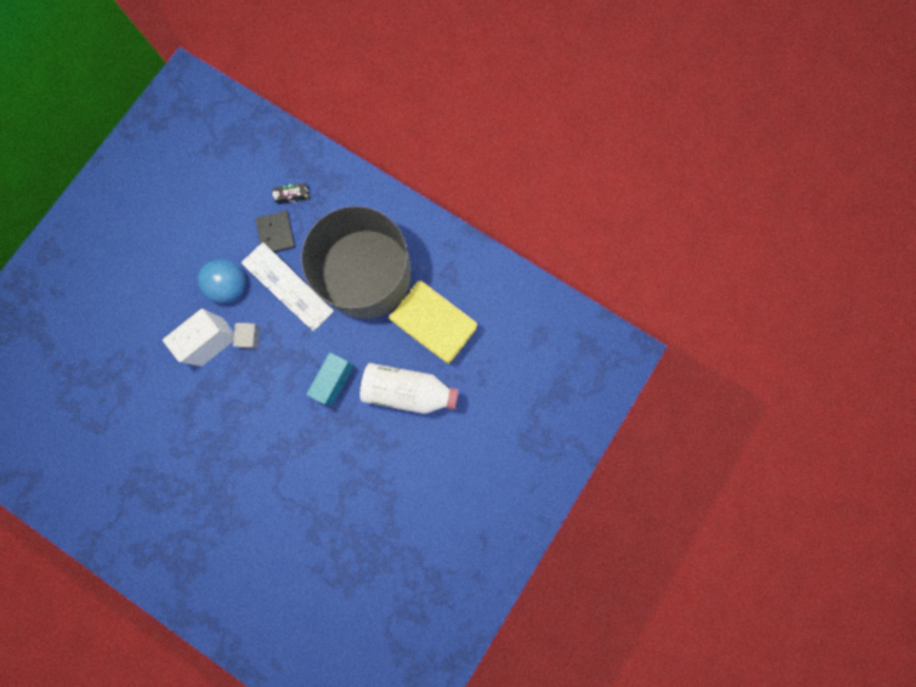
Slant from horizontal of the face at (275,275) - 20 deg
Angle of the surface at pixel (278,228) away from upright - 89 deg
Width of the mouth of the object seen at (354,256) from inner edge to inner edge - 148 millimeters
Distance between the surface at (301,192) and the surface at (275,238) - 84 millimeters
